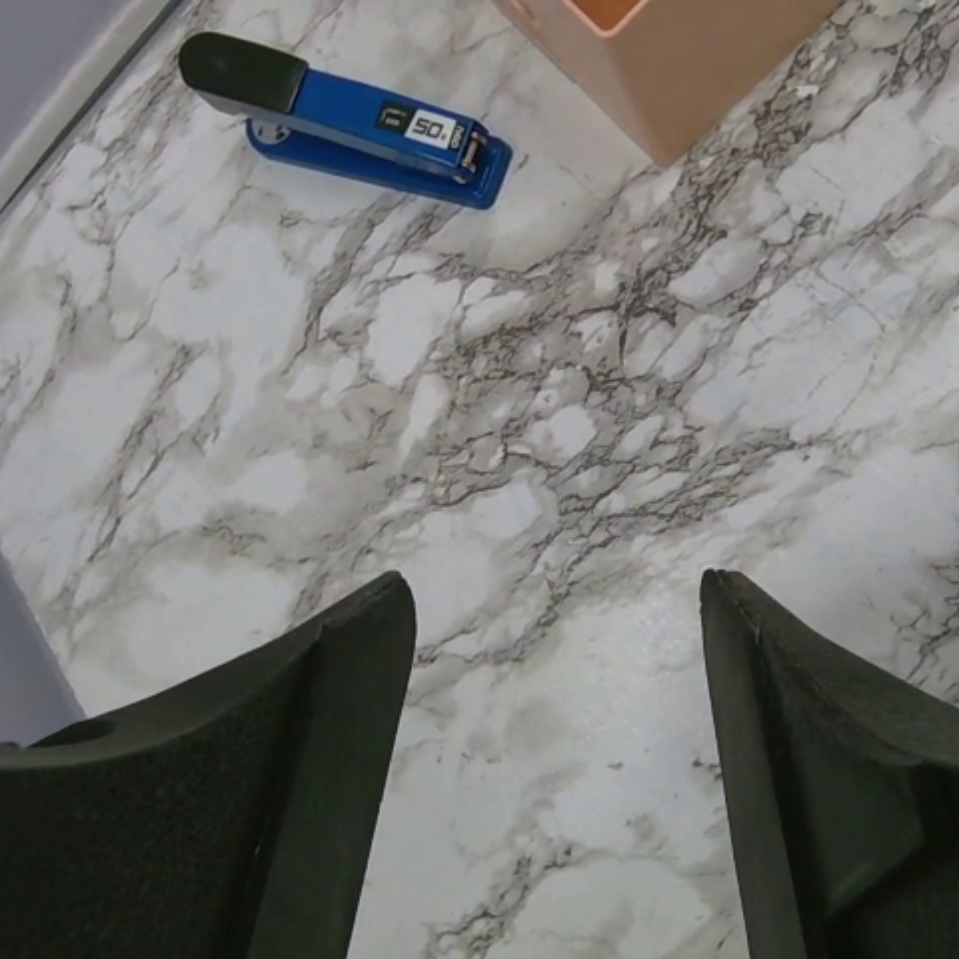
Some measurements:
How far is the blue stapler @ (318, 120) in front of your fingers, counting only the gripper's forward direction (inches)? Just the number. 10.3
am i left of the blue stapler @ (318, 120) nope
